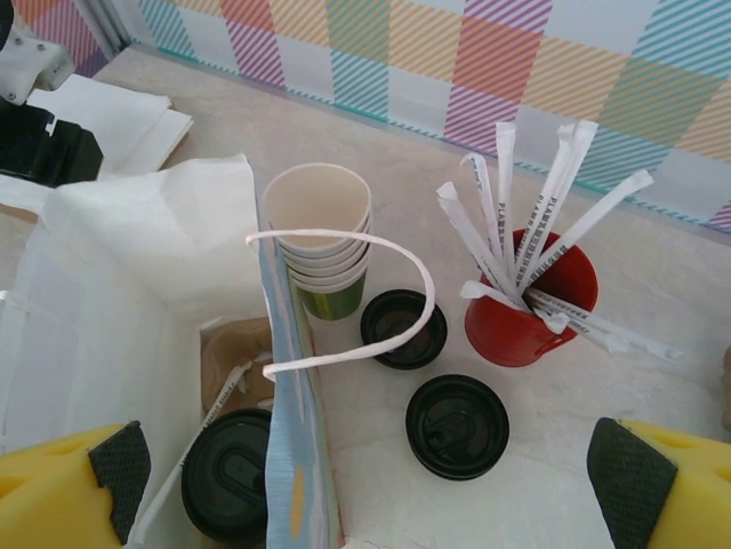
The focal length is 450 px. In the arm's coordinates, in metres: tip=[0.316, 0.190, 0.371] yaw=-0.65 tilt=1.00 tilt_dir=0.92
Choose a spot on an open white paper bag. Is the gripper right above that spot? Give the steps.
Open white paper bag: pixel (113, 286)
Going straight down, the gripper lands at: (366, 521)
Gap right in the picture ≈ -0.173 m
Gap up in the picture ≈ 0.135 m
Picture right, in the arm's axes = (cos(yaw), sin(yaw)) = (cos(-0.65), sin(-0.65)) = (0.796, -0.605)
Picture up, in the arm's axes = (-sin(yaw), cos(yaw)) = (0.605, 0.796)
Move = gap right × picture right + gap up × picture up = -0.173 × (0.796, -0.605) + 0.135 × (0.605, 0.796) = (-0.056, 0.212) m
Target = tip + move = (0.316, 0.190) + (-0.056, 0.212) = (0.260, 0.402) m
Length of the move = √((-0.056)² + 0.212²) = 0.219 m
Lined up (within 0.02 m)? 0.219 ≥ 0.02, so no
